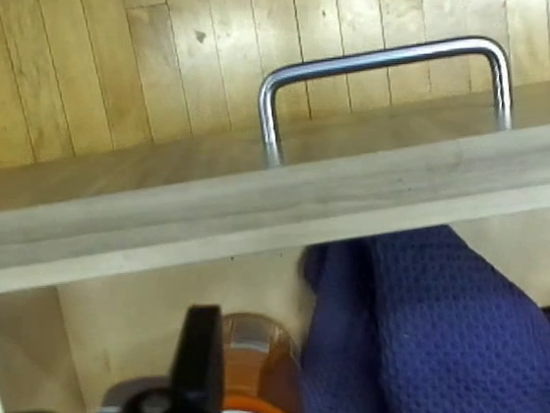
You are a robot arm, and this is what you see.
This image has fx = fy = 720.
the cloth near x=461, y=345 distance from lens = 12.3 in
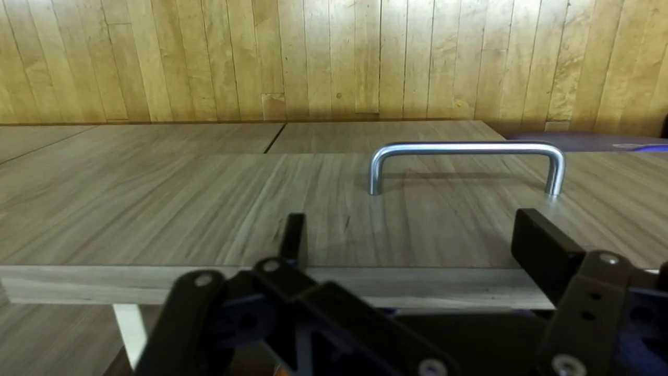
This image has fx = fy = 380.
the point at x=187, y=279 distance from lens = 4.2 in
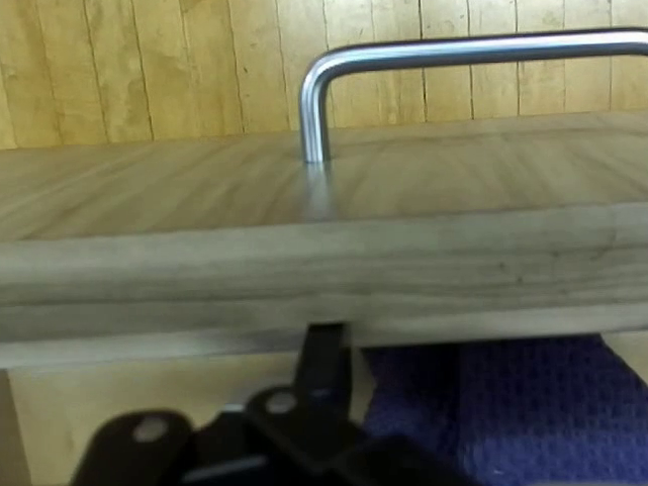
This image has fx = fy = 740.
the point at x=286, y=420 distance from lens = 4.4 in
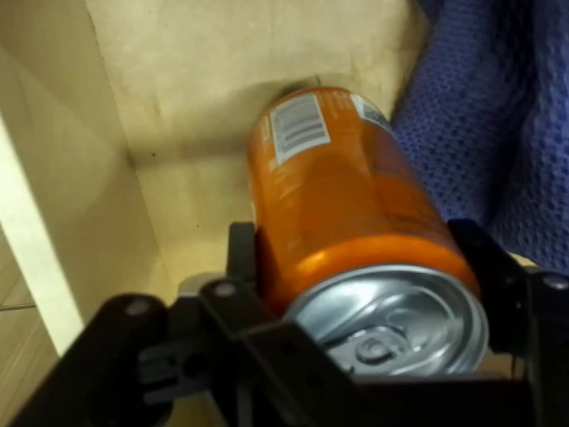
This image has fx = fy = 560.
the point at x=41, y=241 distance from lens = 6.8 in
